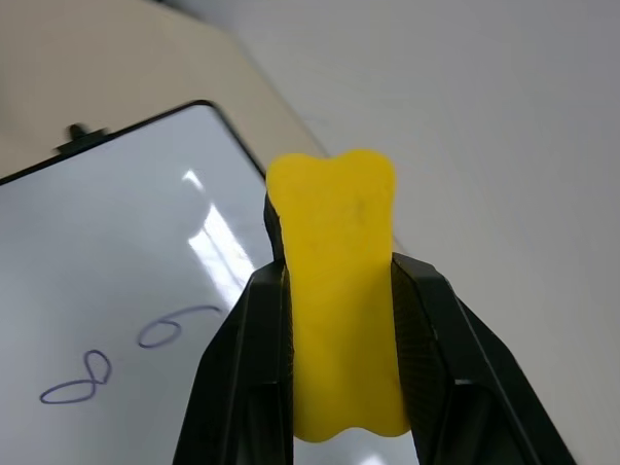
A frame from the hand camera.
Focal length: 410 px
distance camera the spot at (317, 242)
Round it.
Approximately 9 cm.
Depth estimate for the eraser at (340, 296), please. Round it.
Approximately 9 cm.
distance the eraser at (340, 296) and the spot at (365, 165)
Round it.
Approximately 3 cm.
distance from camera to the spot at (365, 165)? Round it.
Approximately 10 cm.
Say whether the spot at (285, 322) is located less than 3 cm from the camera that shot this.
No.
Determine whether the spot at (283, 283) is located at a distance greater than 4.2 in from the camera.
No.
